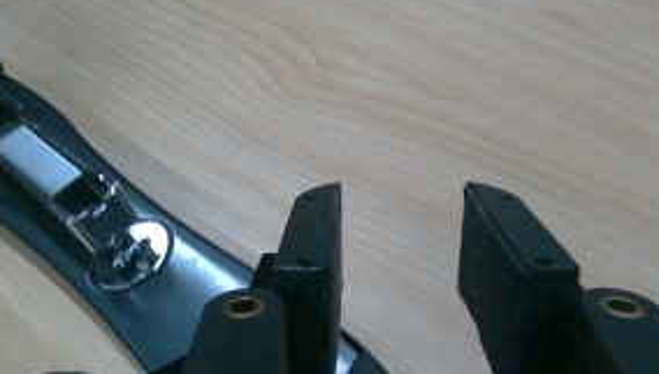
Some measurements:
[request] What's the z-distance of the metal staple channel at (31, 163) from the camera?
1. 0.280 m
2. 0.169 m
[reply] 2. 0.169 m
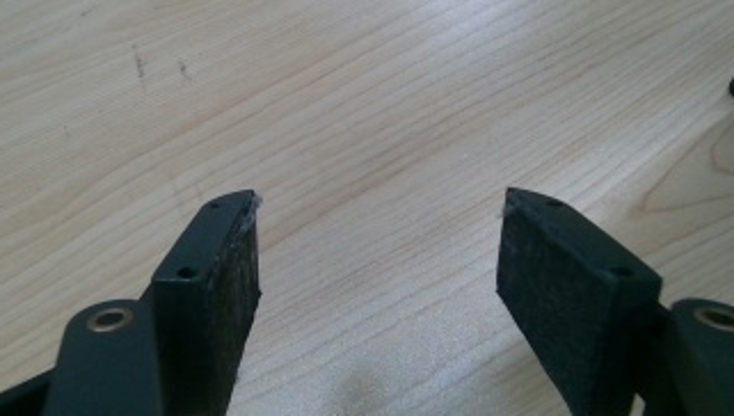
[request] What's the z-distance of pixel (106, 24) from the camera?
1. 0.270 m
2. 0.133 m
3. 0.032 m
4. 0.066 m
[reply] 1. 0.270 m
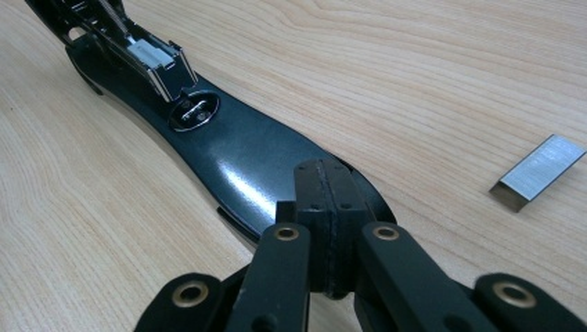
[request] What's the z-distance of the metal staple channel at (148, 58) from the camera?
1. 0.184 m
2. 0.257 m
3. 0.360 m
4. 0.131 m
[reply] 4. 0.131 m
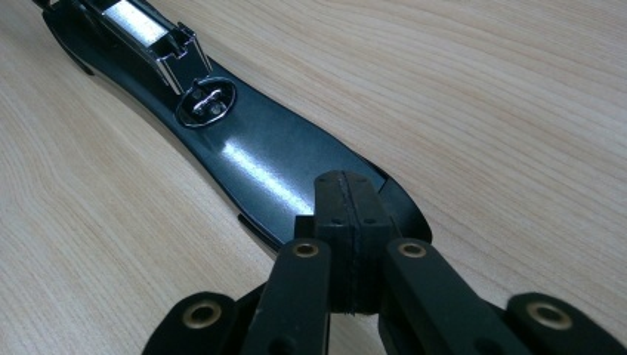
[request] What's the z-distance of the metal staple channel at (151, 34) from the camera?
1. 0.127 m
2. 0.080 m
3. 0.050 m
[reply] 1. 0.127 m
